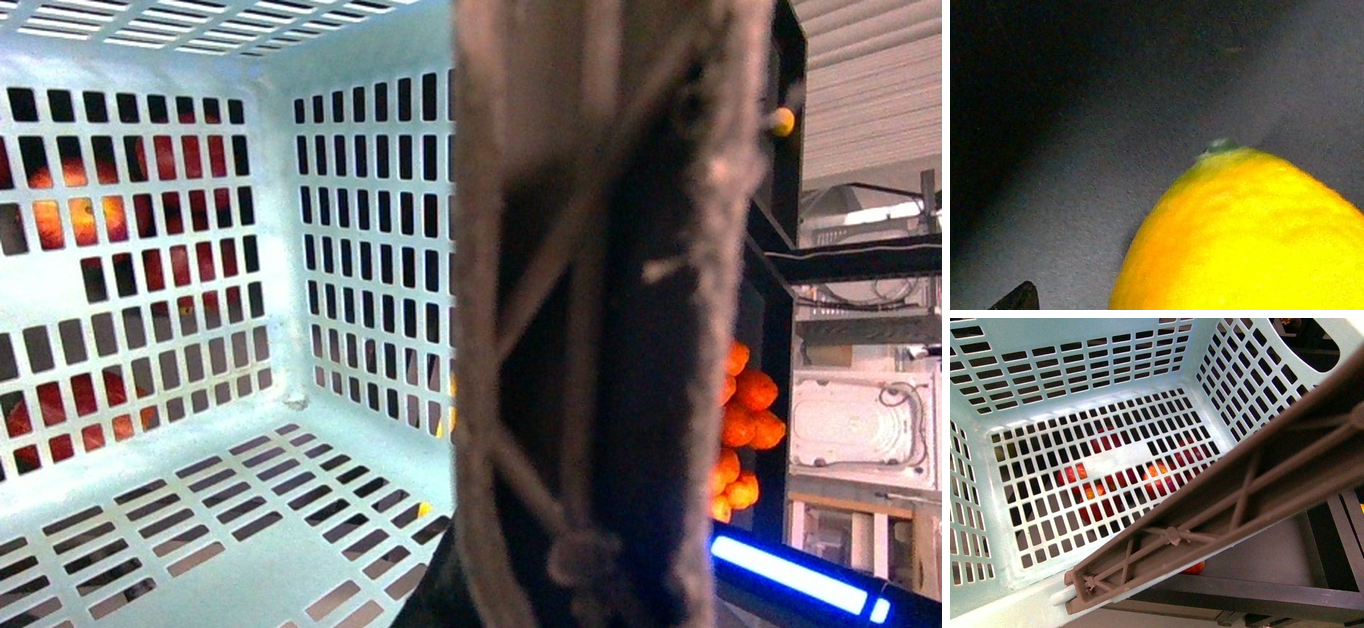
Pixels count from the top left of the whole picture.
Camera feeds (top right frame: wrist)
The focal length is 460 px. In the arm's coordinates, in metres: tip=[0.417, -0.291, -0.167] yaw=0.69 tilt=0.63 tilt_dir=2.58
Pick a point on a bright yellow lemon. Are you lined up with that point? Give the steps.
Bright yellow lemon: at (1270, 308)
Going straight down, the gripper lands at: (1225, 302)
Error right in the picture ≈ 0.011 m
Error up in the picture ≈ 0.006 m
Picture right, in the arm's axes = (cos(yaw), sin(yaw)) = (cos(0.69), sin(0.69)) = (0.771, 0.637)
Picture up, in the arm's axes = (-sin(yaw), cos(yaw)) = (-0.637, 0.771)
Move = error right * picture right + error up * picture up = 0.011 * (0.771, 0.637) + 0.006 * (-0.637, 0.771) = (0.005, 0.012) m
Goal = tip + move = (0.417, -0.291) + (0.005, 0.012) = (0.422, -0.279) m
Length of the move = sqrt(0.005^2 + 0.012^2) = 0.013 m
Lined up (within 0.02 m)? 0.013 < 0.02, so yes
